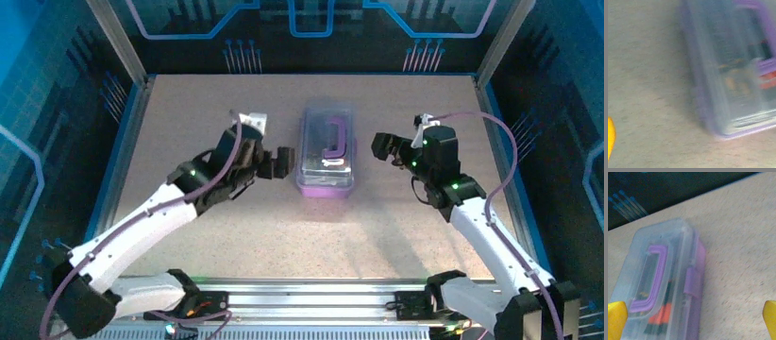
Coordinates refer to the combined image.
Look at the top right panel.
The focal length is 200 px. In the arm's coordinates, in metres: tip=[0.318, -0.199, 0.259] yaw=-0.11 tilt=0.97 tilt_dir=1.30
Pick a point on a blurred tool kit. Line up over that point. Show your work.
Blurred tool kit: at (741, 52)
Where the gripper would land: (676, 148)
Offset right in the image ~ 0.075 m
Offset up in the image ~ 0.123 m
Image right, in the arm's axes = (cos(yaw), sin(yaw)) = (cos(-0.11), sin(-0.11)) = (0.994, -0.110)
Image up, in the arm's axes = (-sin(yaw), cos(yaw)) = (0.110, 0.994)
Move = offset right * image right + offset up * image up = 0.075 * (0.994, -0.110) + 0.123 * (0.110, 0.994) = (0.088, 0.114) m
Target = tip + move = (0.318, -0.199) + (0.088, 0.114) = (0.406, -0.085) m
Distance to move = sqrt(0.088**2 + 0.114**2) = 0.144 m
Lined up before the move (within 0.02 m)? 0.144 >= 0.02, so no
